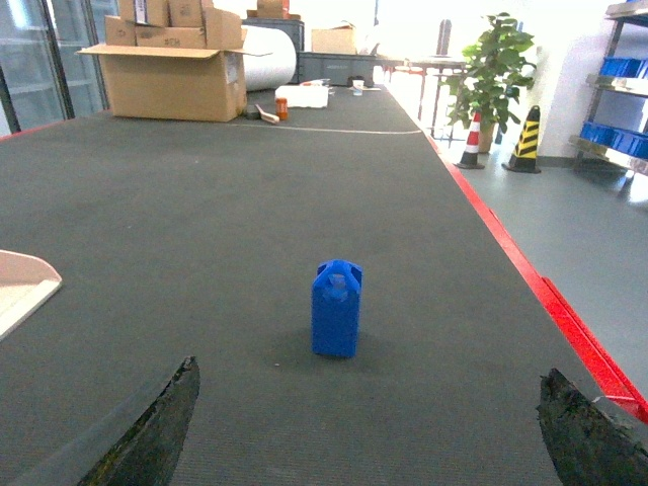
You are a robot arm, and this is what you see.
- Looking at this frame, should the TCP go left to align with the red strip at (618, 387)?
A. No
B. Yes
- A
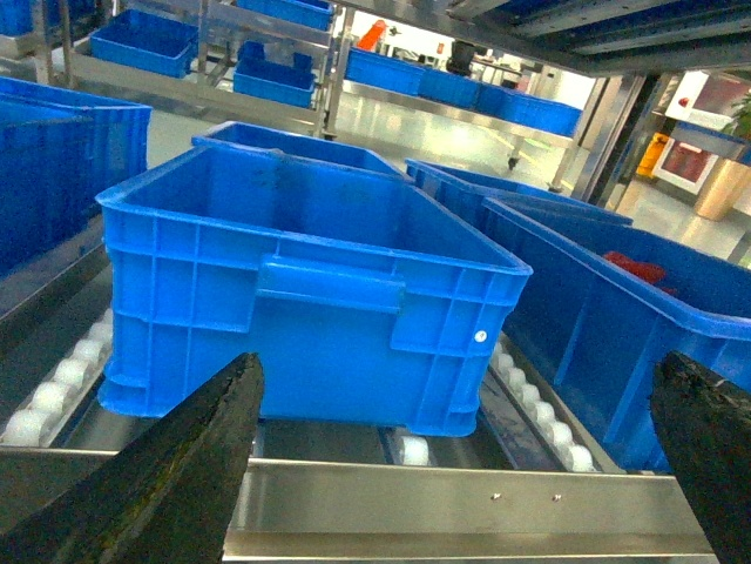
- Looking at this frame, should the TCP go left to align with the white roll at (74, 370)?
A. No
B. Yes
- B
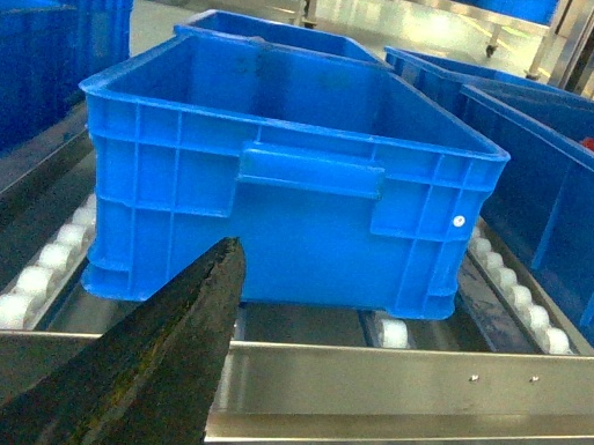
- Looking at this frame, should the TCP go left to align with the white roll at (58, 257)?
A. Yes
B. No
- A
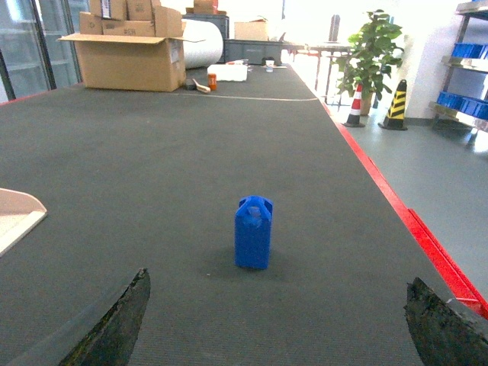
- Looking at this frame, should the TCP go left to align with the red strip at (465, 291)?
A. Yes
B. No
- B
